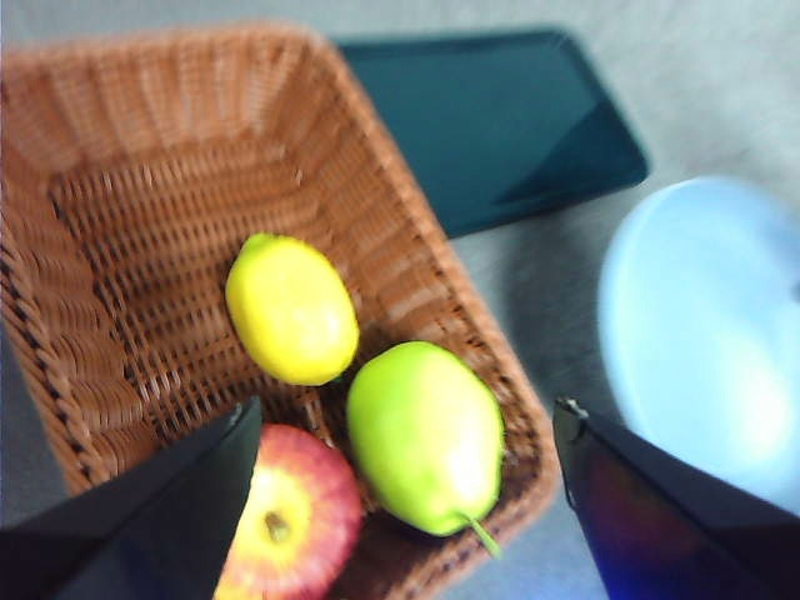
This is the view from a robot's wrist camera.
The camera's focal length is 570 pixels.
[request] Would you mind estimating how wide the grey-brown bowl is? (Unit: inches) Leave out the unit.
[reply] Not visible
[request] Locate a yellow lemon with one point.
[reply] (x=290, y=309)
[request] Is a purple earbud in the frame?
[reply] No
[request] Do you see a brown wicker basket anywhere?
[reply] Yes
